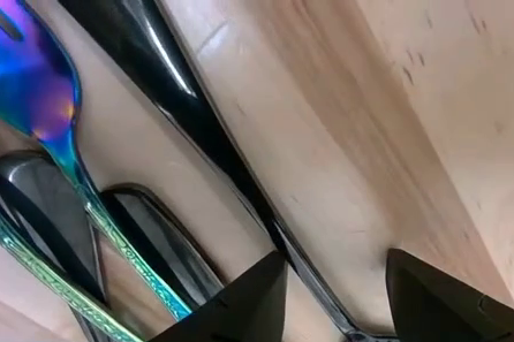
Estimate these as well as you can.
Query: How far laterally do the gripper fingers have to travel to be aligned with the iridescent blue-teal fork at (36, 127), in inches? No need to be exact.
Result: left 3 inches
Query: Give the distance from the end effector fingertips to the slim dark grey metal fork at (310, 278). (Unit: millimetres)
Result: 11 millimetres
